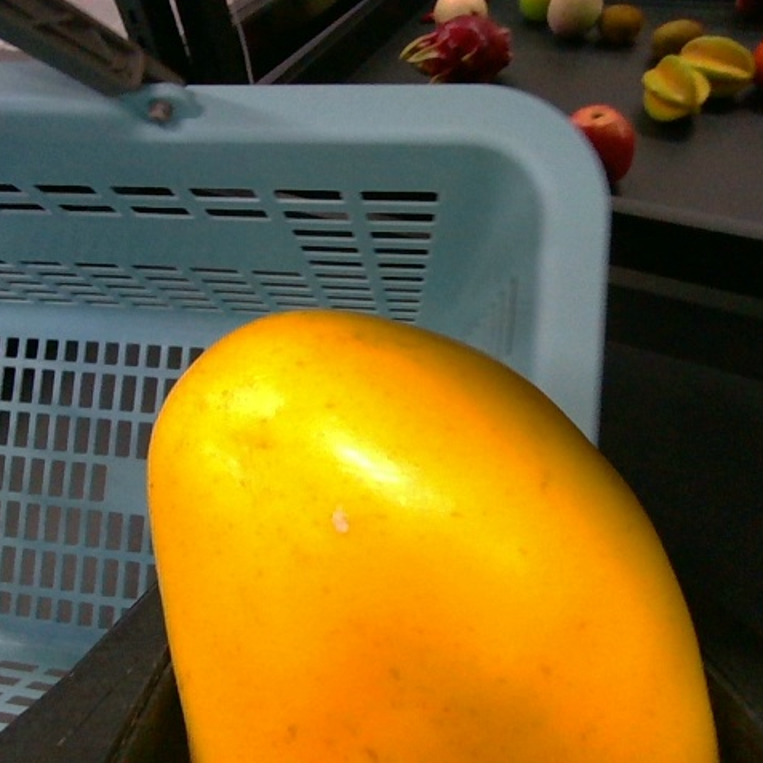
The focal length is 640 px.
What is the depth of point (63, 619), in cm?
38.7
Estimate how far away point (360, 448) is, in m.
0.062
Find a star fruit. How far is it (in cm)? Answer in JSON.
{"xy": [693, 83], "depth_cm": 80.8}
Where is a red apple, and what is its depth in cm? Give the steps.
Pixel: (608, 138)
Edge pixels: (590, 104), (629, 168)
Size in pixels = √((629 - 590)² + (168 - 104)²) = 75 px
Real size ≈ 8.9 cm
Distance = focal length × real size / size in pixels = 640 × 8.9 / 75 = 75.9 cm
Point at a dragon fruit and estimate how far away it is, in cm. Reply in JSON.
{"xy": [461, 48], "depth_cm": 88.4}
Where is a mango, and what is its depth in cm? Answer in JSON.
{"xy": [413, 555], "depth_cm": 6.0}
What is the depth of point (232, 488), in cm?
6.4
